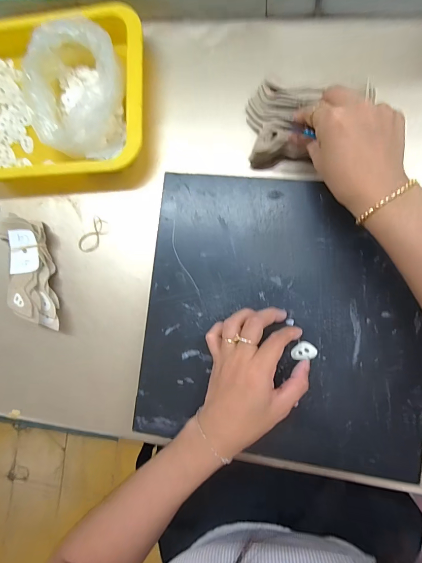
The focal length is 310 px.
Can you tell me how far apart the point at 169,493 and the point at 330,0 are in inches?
21.88

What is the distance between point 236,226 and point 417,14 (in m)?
0.311

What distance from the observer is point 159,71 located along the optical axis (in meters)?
0.392

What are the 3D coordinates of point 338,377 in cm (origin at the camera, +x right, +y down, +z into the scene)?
(13.4, 10.1, 32.2)

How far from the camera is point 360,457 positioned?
12.44 inches

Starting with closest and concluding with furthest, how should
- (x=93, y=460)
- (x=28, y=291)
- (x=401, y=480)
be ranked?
(x=401, y=480) → (x=28, y=291) → (x=93, y=460)

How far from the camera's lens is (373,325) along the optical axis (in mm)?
318

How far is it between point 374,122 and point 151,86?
283mm

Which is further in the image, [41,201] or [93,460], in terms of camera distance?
[93,460]

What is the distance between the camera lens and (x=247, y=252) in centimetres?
34.0

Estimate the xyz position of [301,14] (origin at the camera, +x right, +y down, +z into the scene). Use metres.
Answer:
(0.108, -0.319, 0.365)

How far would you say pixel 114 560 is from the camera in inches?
11.09

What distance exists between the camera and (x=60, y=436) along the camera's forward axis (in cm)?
112.8

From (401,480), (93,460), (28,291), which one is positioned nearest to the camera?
(401,480)

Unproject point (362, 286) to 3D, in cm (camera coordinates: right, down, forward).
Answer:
(16.1, 0.6, 32.3)

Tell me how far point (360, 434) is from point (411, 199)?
23.6 centimetres

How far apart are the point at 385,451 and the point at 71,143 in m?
0.483

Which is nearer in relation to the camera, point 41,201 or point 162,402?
point 162,402

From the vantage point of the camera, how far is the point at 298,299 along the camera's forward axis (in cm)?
33.1

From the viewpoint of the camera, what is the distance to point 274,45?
377 mm

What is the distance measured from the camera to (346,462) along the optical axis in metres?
0.319

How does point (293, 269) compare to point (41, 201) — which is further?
point (41, 201)

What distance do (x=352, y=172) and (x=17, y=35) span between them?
48.0 cm
